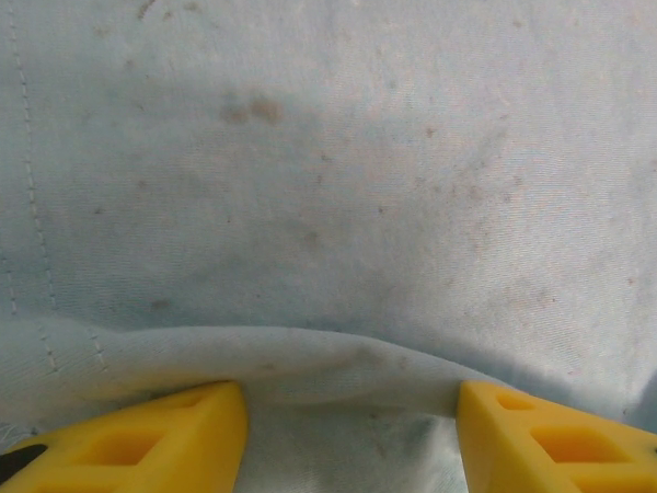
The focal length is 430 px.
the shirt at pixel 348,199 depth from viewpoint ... 102 millimetres.
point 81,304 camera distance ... 85 millimetres.
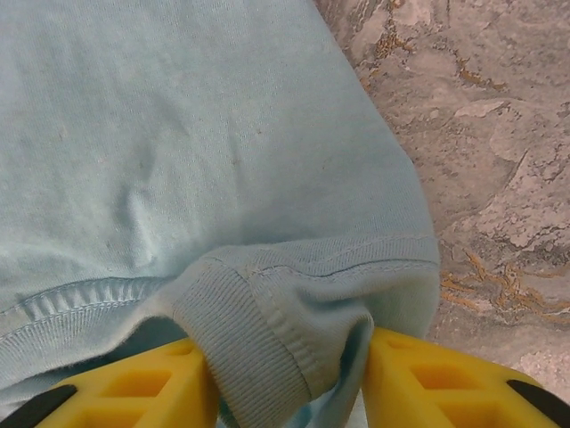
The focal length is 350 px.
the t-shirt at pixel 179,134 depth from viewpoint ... 130 millimetres.
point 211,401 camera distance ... 80 millimetres.
